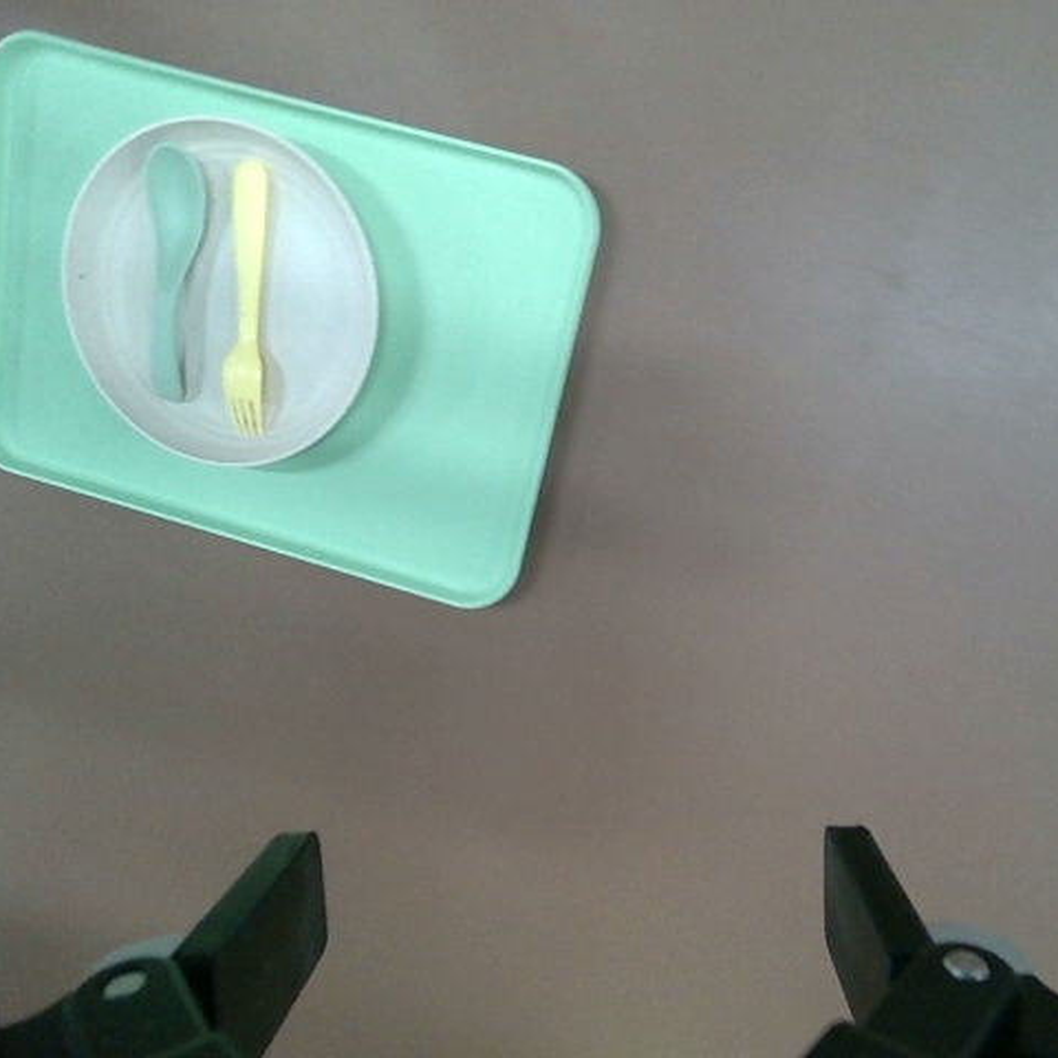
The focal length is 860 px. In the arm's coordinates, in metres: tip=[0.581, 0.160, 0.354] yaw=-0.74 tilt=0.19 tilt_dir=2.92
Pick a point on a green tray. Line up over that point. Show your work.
Green tray: at (413, 497)
Where the gripper would land: (707, 509)
Gap right in the image ≈ -0.182 m
Gap up in the image ≈ 0.005 m
Image right, in the arm's axes = (cos(yaw), sin(yaw)) = (cos(-0.74), sin(-0.74)) = (0.738, -0.674)
Image up, in the arm's axes = (-sin(yaw), cos(yaw)) = (0.674, 0.738)
Move = gap right · image right + gap up · image up = -0.182 · (0.738, -0.674) + 0.005 · (0.674, 0.738) = (-0.131, 0.126) m
Target = tip + move = (0.581, 0.160) + (-0.131, 0.126) = (0.450, 0.286) m
Distance to move = √((-0.131)² + 0.126²) = 0.182 m
Lined up before moving (within 0.02 m)? 0.182 ≥ 0.02, so no
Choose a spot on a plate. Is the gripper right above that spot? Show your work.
Plate: at (320, 274)
Where the gripper would land: (707, 509)
Gap right in the image ≈ -0.229 m
Gap up in the image ≈ 0.138 m
Image right, in the arm's axes = (cos(yaw), sin(yaw)) = (cos(-0.74), sin(-0.74)) = (0.738, -0.674)
Image up, in the arm's axes = (-sin(yaw), cos(yaw)) = (0.674, 0.738)
Move = gap right · image right + gap up · image up = -0.229 · (0.738, -0.674) + 0.138 · (0.674, 0.738) = (-0.076, 0.256) m
Target = tip + move = (0.581, 0.160) + (-0.076, 0.256) = (0.505, 0.416) m
Distance to move = √((-0.076)² + 0.256²) = 0.267 m
Lined up (within 0.02 m)? 0.267 ≥ 0.02, so no
